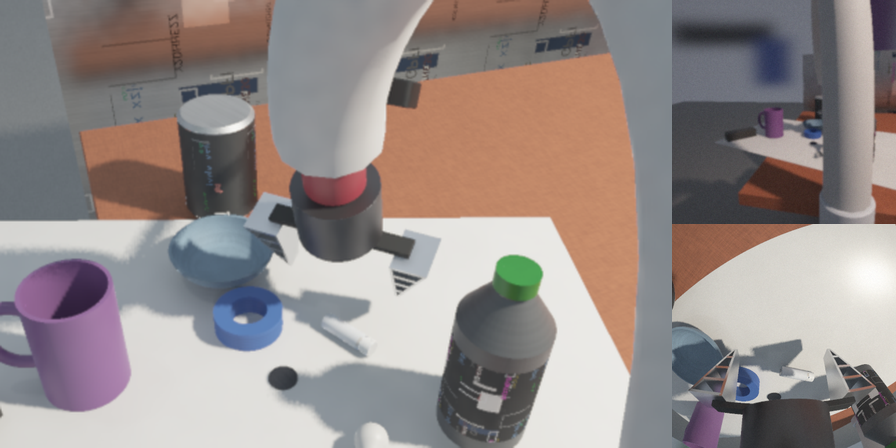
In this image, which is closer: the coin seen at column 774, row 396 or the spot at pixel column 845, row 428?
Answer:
It's the coin seen at column 774, row 396.
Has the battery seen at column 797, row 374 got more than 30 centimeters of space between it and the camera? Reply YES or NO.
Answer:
NO.
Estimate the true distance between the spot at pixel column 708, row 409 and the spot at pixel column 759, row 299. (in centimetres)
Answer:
Close to 22.3 centimeters.
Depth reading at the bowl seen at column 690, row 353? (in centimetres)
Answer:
Maybe 16.3 centimeters.
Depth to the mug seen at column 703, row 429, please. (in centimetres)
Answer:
Roughly 16.9 centimeters from the viewpoint.
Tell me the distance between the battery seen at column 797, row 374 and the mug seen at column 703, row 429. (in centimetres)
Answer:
Around 18.9 centimeters.
